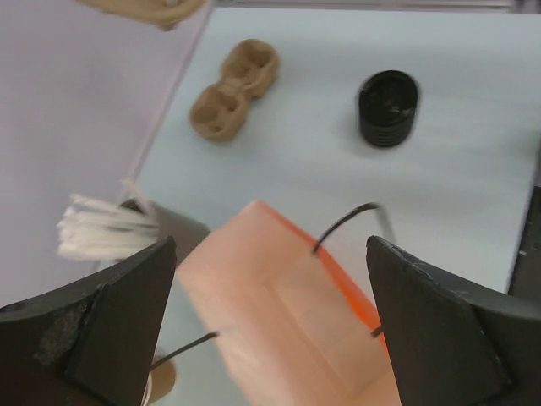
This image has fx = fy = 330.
To line up with the orange paper bag at pixel <235, 282>, the gripper should sidestep left.
The correct sideways move for the gripper to line up with the grey holder at pixel <188, 232> is to the left.
In terms of distance from the viewer, the orange paper bag at pixel <235, 282> is, compared with the grey holder at pixel <188, 232>, closer.
